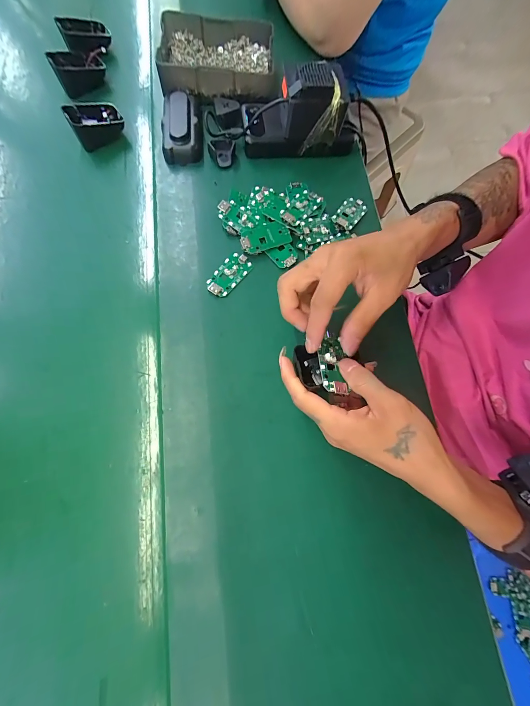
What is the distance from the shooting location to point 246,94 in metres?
0.42

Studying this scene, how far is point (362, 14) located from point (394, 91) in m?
0.20

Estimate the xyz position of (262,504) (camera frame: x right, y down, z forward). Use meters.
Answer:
(-0.003, 0.150, 0.276)

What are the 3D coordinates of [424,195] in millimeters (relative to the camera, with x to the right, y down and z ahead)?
(766, -753, 1421)

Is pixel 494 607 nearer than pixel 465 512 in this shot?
No

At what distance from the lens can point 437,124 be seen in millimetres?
1515

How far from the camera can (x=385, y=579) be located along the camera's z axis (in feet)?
0.90

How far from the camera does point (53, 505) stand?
1.352ft

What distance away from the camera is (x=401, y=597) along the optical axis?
27.0cm

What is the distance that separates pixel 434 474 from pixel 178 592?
0.25 metres

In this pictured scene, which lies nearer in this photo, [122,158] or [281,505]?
[281,505]

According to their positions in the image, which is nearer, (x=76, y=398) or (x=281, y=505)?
(x=281, y=505)

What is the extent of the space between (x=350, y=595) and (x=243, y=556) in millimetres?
109

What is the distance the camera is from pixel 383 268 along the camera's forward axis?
0.24m

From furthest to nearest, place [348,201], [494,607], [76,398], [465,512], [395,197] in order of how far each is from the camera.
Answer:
[395,197]
[494,607]
[76,398]
[348,201]
[465,512]

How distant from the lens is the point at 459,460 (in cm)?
38.3

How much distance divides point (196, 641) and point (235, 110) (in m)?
0.61

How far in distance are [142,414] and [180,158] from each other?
0.34 m

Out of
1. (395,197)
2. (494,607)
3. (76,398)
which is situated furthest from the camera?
(395,197)

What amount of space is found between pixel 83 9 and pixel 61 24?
1.482 ft

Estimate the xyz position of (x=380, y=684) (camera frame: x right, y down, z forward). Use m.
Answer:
(0.102, 0.296, 0.248)

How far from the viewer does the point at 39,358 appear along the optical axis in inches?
17.19

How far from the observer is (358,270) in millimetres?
236
